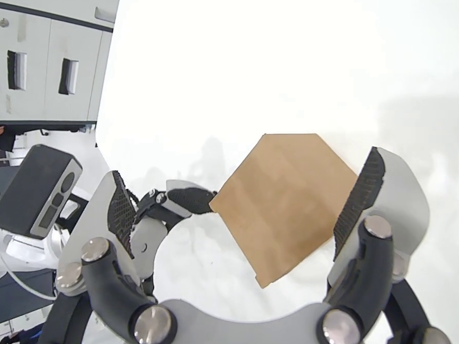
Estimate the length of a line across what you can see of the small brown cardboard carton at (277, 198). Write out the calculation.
Physical size ~ 7.9 cm
Endpoints: (242, 162), (321, 244)
Apparent size = sqrt((321 - 242)**2 + (244 - 162)**2) = 114 px
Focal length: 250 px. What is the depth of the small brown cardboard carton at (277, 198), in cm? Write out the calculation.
Depth = focal length * physical size / apparent size = 250 * 7.9 / 114 = 17.3 cm
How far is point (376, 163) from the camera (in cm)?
9.0
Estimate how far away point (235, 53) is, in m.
0.297
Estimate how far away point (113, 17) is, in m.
0.696
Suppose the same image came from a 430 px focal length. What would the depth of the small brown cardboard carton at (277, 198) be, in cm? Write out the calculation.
Depth = focal length * physical size / apparent size = 430 * 7.9 / 114 = 29.8 cm
